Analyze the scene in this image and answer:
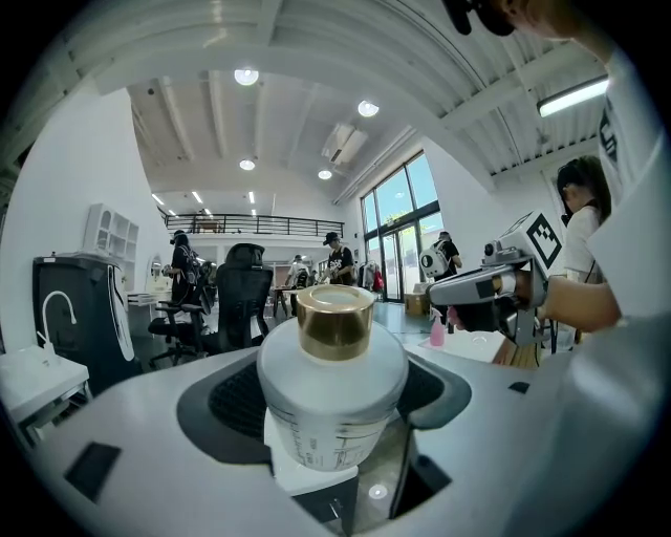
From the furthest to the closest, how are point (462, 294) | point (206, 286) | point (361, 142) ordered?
1. point (361, 142)
2. point (206, 286)
3. point (462, 294)

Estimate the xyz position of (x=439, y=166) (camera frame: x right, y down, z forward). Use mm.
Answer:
(2499, -2413, 2899)

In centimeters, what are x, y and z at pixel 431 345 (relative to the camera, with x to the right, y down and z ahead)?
(54.8, 42.6, 74.7)

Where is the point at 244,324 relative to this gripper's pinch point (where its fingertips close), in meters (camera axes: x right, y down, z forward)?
(-0.610, 0.326, 0.858)

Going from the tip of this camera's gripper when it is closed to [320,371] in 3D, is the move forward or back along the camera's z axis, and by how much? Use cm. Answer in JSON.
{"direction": "back", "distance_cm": 5.1}

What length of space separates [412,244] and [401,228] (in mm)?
684

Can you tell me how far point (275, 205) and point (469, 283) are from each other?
6463 millimetres

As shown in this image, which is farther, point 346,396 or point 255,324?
point 255,324

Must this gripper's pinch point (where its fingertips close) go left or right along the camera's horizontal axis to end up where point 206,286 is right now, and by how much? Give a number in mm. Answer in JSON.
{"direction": "left", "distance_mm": 1399}

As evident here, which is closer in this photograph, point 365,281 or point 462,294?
point 462,294

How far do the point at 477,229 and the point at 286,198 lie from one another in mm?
6065

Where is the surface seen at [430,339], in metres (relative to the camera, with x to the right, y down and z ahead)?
(0.554, 0.400, 0.773)

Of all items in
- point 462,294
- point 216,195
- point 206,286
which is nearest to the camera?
point 462,294

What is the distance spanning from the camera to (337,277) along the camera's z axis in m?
2.17

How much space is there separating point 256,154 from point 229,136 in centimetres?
118.1

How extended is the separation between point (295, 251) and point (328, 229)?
1.74 metres

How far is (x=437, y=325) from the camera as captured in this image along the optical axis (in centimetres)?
73.0

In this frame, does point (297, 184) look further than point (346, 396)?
Yes

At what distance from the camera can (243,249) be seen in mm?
966

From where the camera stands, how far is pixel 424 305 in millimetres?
3042

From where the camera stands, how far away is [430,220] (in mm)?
3774

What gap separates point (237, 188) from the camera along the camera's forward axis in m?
5.05

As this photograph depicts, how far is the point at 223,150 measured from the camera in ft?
13.95

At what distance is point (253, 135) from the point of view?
13.442 ft

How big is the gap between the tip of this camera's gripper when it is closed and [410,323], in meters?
3.01

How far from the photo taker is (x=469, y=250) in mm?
2596

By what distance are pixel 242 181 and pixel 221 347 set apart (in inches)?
249.51
